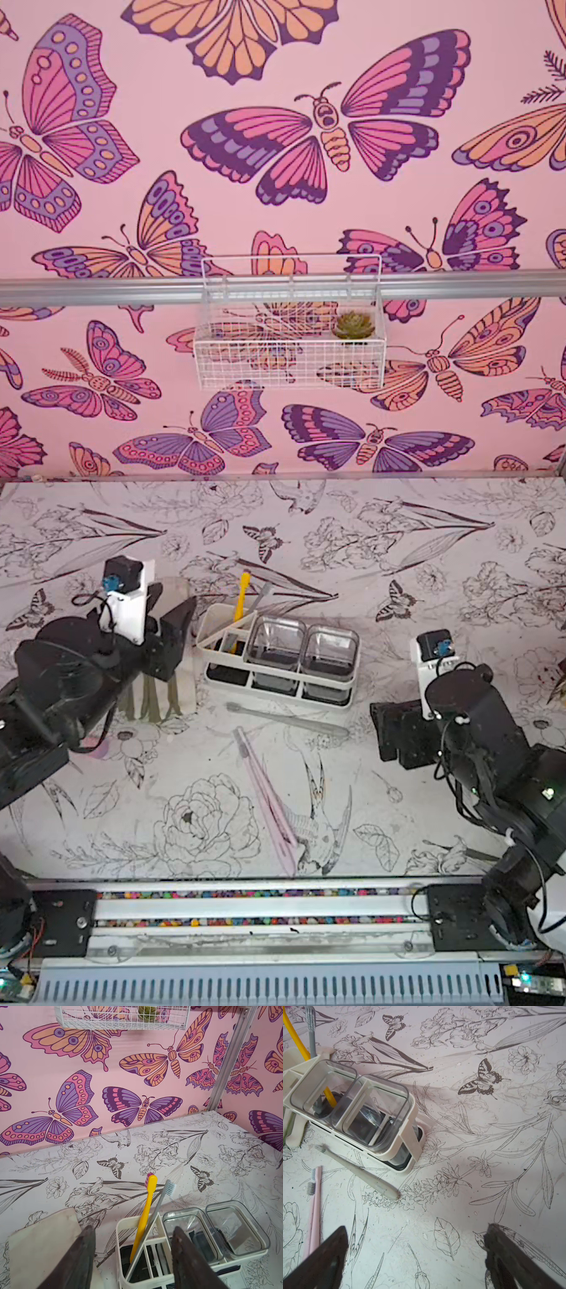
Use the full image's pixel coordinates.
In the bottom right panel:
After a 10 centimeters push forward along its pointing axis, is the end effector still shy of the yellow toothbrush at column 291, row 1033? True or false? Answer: true
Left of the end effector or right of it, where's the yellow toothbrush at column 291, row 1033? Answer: left
